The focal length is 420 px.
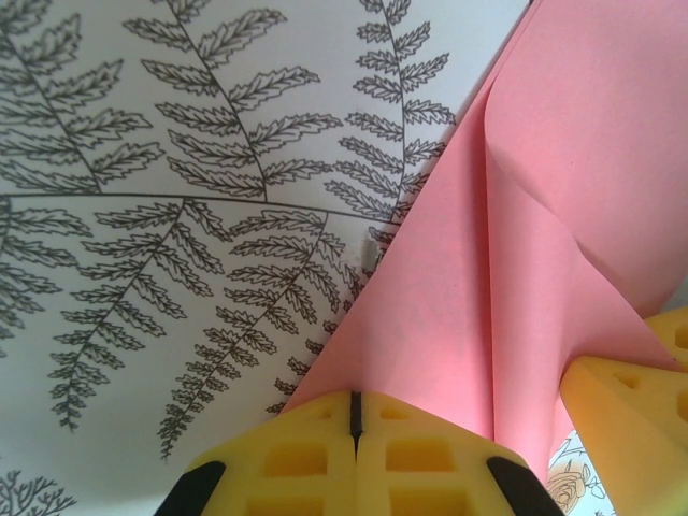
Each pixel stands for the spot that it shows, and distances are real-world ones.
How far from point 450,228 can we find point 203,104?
0.052 m

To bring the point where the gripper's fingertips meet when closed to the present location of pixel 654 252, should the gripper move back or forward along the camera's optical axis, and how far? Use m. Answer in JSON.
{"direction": "forward", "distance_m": 0.022}

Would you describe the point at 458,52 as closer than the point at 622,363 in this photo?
Yes

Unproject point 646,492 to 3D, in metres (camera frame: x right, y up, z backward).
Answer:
(0.064, -0.050, -0.089)

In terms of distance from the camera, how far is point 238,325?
7.8cm

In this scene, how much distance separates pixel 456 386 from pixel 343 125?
0.068 metres

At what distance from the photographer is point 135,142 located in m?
0.062

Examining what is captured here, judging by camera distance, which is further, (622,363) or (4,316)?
(622,363)

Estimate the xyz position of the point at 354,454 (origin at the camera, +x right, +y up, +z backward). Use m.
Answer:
(0.001, -0.030, -0.065)

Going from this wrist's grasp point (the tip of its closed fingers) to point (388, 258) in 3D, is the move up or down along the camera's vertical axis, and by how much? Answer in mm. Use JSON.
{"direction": "up", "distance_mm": 34}

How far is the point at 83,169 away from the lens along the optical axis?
6.0 centimetres

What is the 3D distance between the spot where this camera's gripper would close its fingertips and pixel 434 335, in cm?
2.5

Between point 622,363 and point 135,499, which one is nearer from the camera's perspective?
point 135,499

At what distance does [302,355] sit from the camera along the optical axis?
0.085m

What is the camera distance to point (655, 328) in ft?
0.371

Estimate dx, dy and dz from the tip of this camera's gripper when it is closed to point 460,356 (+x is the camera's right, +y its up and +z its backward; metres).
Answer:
(0.025, 0.011, -0.006)

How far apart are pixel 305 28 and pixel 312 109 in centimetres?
1.2

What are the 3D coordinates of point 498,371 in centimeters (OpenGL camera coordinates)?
(3.8, -2.8, -10.4)

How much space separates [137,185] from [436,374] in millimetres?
75

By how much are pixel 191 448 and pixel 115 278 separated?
3.9 cm

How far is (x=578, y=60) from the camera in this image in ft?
0.280

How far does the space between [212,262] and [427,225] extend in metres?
0.042

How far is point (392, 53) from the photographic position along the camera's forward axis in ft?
0.233

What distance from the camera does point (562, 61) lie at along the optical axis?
0.276 ft

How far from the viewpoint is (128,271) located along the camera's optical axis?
0.067 meters
